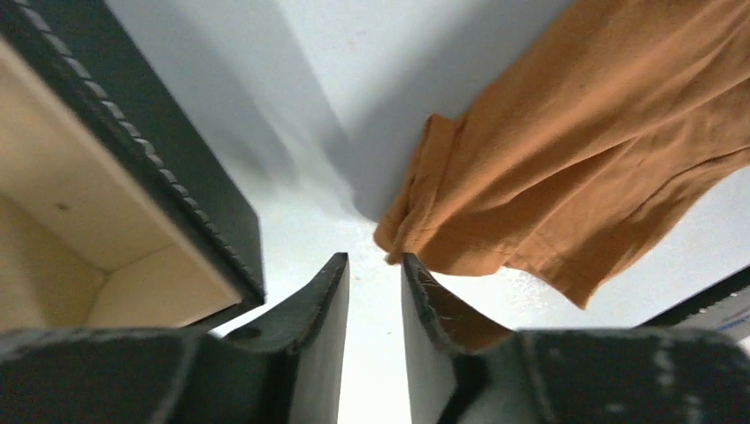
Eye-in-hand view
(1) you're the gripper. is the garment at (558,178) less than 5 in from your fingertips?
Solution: yes
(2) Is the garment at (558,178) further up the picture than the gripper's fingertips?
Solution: yes
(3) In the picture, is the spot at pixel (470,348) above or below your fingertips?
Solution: below
